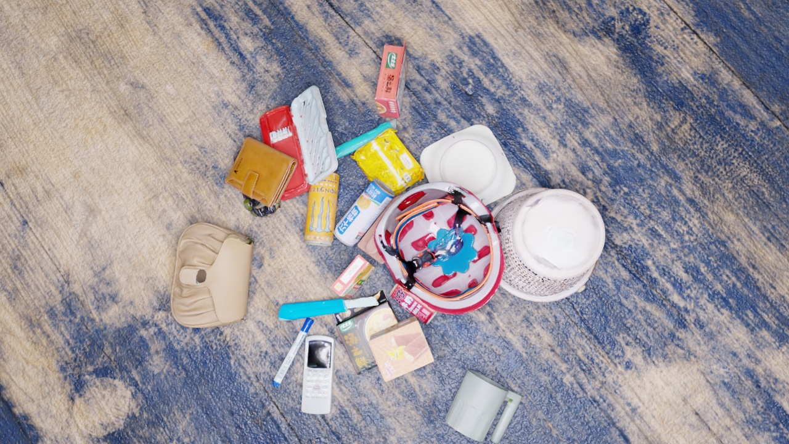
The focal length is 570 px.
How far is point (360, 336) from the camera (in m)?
1.07
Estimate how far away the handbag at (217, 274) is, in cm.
110.4
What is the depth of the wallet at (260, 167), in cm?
110.7
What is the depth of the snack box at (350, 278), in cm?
105.5
